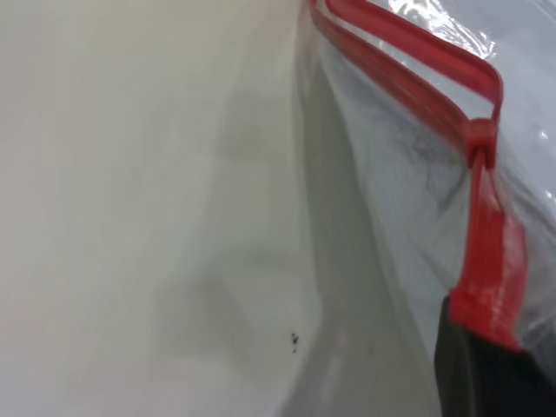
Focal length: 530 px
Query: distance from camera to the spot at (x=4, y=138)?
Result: 251 millimeters
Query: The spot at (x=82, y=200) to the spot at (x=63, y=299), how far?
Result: 47 millimeters
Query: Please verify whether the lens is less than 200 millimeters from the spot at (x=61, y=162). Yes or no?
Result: No
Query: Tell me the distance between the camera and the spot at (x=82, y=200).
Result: 249 millimeters
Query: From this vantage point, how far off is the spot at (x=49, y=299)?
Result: 230 millimeters
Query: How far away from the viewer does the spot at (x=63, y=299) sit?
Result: 231 millimeters
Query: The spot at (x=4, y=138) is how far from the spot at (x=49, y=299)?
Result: 81 millimeters
